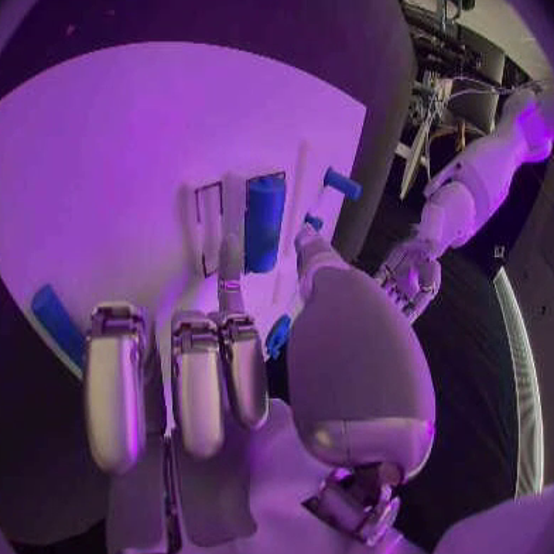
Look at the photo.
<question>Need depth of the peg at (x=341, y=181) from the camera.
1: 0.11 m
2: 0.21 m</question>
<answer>2</answer>
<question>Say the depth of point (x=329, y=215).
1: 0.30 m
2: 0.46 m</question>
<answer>1</answer>
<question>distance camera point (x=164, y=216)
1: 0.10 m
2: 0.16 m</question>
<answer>1</answer>
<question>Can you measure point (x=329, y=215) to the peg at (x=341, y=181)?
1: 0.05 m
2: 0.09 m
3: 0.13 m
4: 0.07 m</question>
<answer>2</answer>
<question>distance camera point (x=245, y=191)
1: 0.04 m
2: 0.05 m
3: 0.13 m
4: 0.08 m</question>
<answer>3</answer>
